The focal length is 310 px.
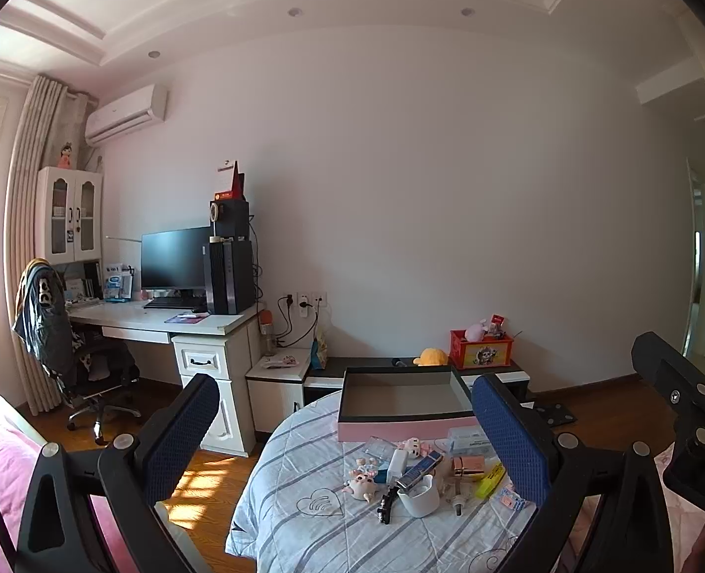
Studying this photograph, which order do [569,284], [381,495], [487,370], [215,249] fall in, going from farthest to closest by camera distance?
[569,284] > [487,370] > [215,249] > [381,495]

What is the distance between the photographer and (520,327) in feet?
5.65

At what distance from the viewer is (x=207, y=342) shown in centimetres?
125.0

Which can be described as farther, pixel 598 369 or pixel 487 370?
pixel 598 369

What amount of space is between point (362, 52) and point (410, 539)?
2.23 m

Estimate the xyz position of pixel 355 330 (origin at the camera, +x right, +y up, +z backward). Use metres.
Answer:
(0.019, -0.254, -1.772)

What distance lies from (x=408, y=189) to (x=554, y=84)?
4.876ft

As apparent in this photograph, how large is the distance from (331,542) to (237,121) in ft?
6.78

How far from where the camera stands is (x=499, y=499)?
1.120ft

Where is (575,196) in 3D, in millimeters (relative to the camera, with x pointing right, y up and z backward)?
(1512, 604, -1592)

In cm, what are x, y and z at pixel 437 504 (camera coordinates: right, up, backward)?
(12.4, -31.2, -34.3)

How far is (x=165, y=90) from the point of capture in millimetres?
1612

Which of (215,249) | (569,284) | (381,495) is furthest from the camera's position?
(569,284)

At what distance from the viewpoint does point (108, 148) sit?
5.650 ft

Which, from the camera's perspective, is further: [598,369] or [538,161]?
[598,369]

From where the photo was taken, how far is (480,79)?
1531 mm

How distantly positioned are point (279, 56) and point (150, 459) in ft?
7.34

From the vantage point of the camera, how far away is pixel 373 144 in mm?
1632

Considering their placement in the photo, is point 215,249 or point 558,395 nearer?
point 215,249

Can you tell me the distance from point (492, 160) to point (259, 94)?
152.4 centimetres

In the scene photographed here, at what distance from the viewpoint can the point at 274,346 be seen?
1.73 metres

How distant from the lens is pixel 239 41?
1.55m

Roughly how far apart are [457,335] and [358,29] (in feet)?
6.88
